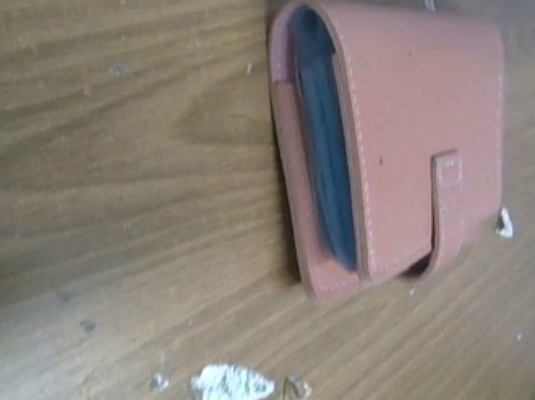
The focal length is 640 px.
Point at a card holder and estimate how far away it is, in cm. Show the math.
Position in the image: (396, 187)
Endpoints: (386, 7), (386, 279)
Span in the image = 279 − 7 = 272 px
Physical span ≈ 7.4 cm
Distance = focal length × physical span / span in the image = 640 × 7.4 / 272 = 17.4 cm
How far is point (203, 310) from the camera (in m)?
0.15
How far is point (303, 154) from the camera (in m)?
0.17
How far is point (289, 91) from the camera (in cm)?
16.5
